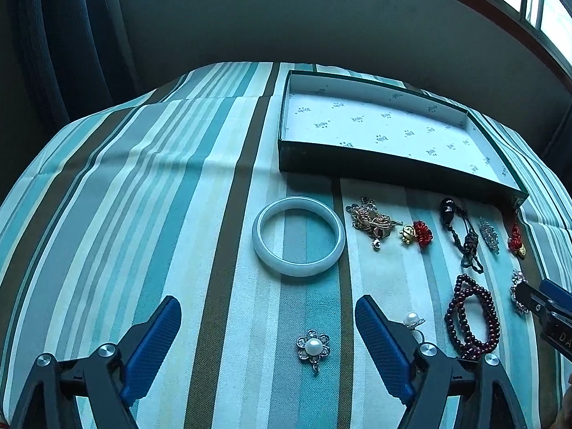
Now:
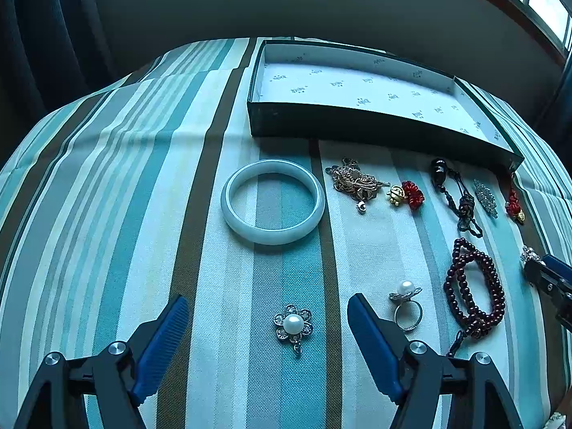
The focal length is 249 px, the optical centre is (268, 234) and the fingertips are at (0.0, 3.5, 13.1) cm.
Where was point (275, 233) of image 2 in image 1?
[300, 265]
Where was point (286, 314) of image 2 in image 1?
[307, 338]
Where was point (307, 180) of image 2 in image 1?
[330, 218]
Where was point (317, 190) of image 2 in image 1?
[338, 229]
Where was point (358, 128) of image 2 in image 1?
[377, 169]
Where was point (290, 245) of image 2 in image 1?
[313, 277]
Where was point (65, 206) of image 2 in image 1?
[95, 219]
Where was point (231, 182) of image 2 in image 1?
[262, 216]
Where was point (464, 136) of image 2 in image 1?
[472, 177]
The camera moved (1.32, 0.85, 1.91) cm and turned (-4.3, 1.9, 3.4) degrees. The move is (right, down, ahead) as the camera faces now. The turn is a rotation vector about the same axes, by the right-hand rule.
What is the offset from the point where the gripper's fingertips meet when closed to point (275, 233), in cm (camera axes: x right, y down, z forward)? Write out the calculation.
Match in image 1: (300, 265)
Lens distortion: small
With the camera's turn undone = (300, 265) rotated by (4.3, -1.9, -3.4) degrees = (293, 244)
Shift in x = 293 − 275 = 18 px
Pixels from centre = 293 − 268 = 25 px
Depth = (focal length × move right − pixels from centre × move ahead) / shift = (249 × 1.32 − 25 × 1.91) / 18 = (328.68 − 47.75) / 18 = 280.93 / 18 = 15.6 cm
Right of the camera = (x − centre x) × depth / focal length = (275 − 268) × 15.6 / 249 = 0.4 cm
Down from the camera = (y − centre y) × depth / focal length = (233 − 234) × 15.6 / 249 = -0.1 cm
Offset = (right, down, depth) − fingertips = (0.4, -0.1, 15.6) − (0.0, 3.5, 13.1) = (0.4, -3.6, 2.5) cm
Between the fingers? no
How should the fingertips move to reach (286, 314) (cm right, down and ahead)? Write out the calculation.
Match in image 1: (307, 338)
Lens distortion: too large to triangulate
Depth by eye ≈ 12.8 cm
Right of the camera = (x − centre x) × depth / focal length = (286 − 268) × 12.8 / 249 = 0.9 cm
Down from the camera = (y − centre y) × depth / focal length = (314 − 234) × 12.8 / 249 = 4.1 cm
Offset = (right, down, depth) − fingertips = (0.9, 4.1, 12.8) − (0.0, 3.5, 13.1) = (0.9, 0.6, -0.3) cm
Between the fingers? yes
